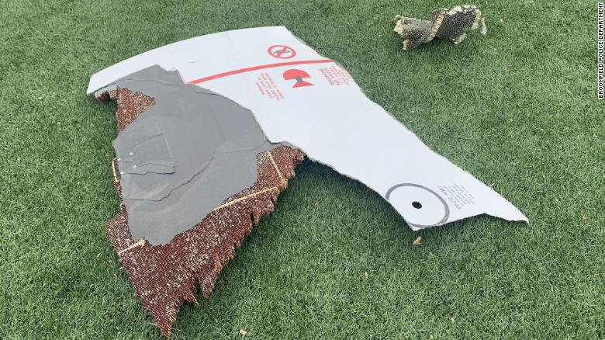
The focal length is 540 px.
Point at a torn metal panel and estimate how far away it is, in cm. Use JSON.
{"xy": [324, 119], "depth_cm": 147.3}
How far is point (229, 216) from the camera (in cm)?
125.2
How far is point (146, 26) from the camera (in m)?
1.885
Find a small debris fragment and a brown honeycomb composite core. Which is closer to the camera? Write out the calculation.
Small debris fragment: pixel (440, 26), depth ≈ 177.2 cm
Brown honeycomb composite core: pixel (199, 241), depth ≈ 120.8 cm
Comparison: 120.8 < 177.2
Closer: brown honeycomb composite core
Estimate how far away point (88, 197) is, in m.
1.332
